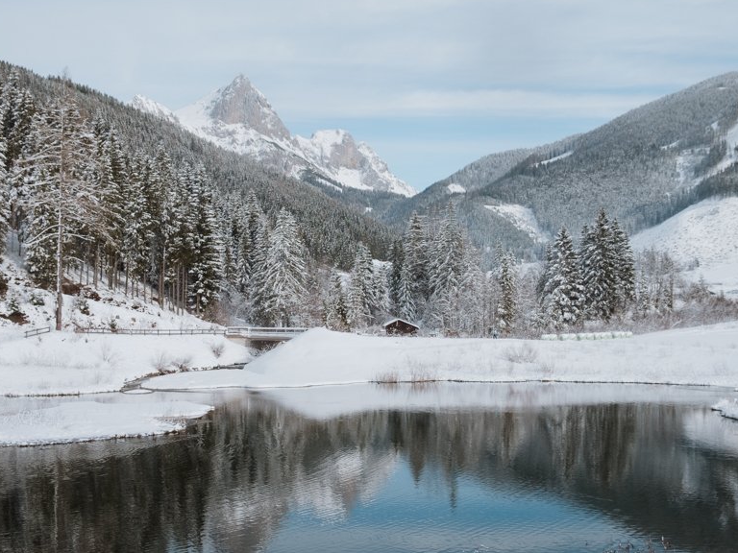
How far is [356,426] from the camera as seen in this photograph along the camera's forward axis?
36635mm

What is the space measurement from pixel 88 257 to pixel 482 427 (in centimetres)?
5799

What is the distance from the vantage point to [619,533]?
66.6ft

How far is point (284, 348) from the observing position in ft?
188

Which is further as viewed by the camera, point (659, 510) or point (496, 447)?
point (496, 447)

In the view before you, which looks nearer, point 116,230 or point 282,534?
point 282,534

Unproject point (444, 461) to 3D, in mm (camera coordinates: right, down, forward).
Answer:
(3265, 8017, 29699)

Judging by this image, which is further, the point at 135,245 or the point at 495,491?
the point at 135,245

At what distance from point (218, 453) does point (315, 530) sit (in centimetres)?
1040

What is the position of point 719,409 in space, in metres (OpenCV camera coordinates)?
(20.52, 7.80, 40.28)

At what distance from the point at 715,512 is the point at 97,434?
25.3 meters

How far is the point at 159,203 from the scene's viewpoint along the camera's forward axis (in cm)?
7875

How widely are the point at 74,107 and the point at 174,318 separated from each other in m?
30.7

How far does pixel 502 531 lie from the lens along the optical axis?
67.6 ft

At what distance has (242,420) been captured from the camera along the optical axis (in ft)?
122

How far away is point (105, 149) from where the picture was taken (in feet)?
248

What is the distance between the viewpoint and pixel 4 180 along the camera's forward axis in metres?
64.8

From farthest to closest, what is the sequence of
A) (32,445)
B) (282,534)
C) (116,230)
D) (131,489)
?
(116,230) > (32,445) > (131,489) > (282,534)

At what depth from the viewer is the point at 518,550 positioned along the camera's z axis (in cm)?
1886

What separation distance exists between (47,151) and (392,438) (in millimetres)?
39907

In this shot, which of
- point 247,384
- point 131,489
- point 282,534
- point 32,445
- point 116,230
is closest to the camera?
point 282,534

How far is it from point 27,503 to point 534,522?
53.3ft

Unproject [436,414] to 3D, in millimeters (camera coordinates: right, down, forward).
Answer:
(3993, 8139, 40425)
